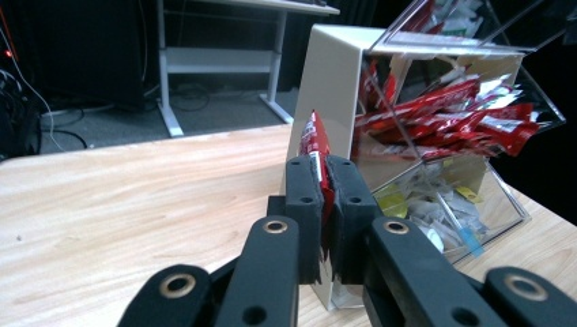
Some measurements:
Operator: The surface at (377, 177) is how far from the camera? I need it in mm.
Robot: 238 mm or so.
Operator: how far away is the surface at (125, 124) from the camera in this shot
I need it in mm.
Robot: Approximately 1643 mm.
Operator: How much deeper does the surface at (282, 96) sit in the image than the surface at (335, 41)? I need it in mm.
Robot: Estimated 2121 mm.
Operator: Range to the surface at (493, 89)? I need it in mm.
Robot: Close to 303 mm.
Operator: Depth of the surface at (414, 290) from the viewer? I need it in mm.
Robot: About 51 mm from the camera.
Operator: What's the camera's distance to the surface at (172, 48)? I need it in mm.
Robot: I'd say 1677 mm.
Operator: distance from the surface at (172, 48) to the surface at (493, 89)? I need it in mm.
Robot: About 1727 mm, straight-line.
